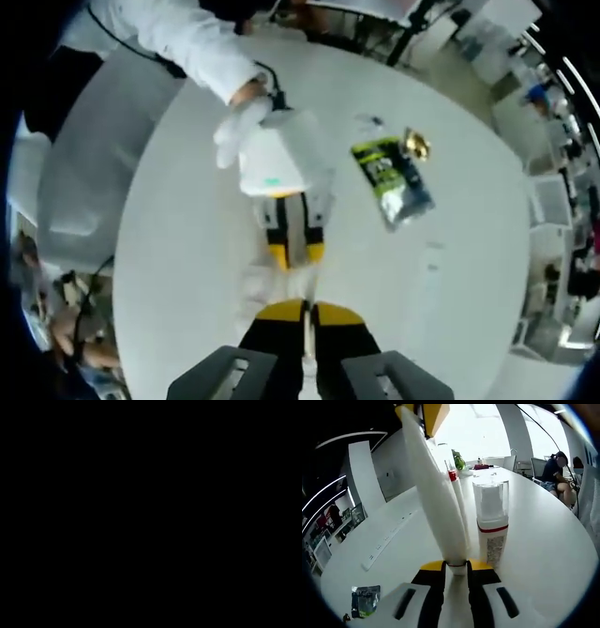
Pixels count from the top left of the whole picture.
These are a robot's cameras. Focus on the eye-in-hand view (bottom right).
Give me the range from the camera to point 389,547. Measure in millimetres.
214 millimetres, roughly.
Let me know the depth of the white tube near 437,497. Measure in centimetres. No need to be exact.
About 7 centimetres.
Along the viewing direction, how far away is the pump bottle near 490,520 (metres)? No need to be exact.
The pump bottle near 490,520 sits about 0.08 metres away.
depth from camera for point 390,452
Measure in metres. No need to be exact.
2.12 metres or so.
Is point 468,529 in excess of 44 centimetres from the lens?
No
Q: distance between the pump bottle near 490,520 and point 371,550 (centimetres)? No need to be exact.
Estimated: 33 centimetres.
